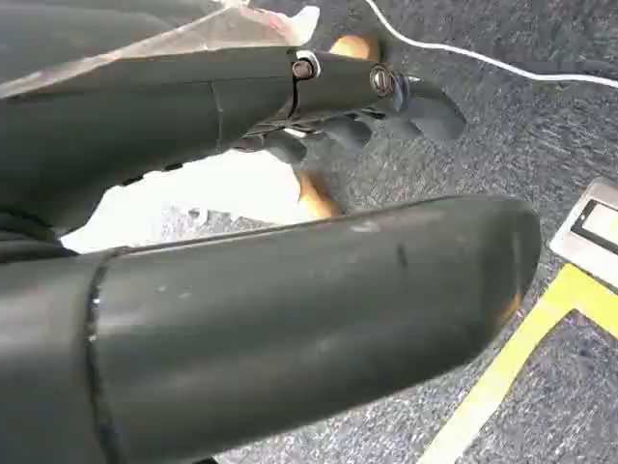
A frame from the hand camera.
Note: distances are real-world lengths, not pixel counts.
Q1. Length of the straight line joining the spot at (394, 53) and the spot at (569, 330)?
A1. 66.3 cm.

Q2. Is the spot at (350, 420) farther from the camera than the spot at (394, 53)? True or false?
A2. False.

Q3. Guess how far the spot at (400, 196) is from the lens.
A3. 78.4 cm.

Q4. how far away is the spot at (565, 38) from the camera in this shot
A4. 62.3 cm.

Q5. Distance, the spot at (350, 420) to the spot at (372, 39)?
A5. 82.2 cm.

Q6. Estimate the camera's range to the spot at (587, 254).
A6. 52.5 cm.

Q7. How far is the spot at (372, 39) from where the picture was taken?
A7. 95.5 cm.

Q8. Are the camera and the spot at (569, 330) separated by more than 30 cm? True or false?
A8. True.

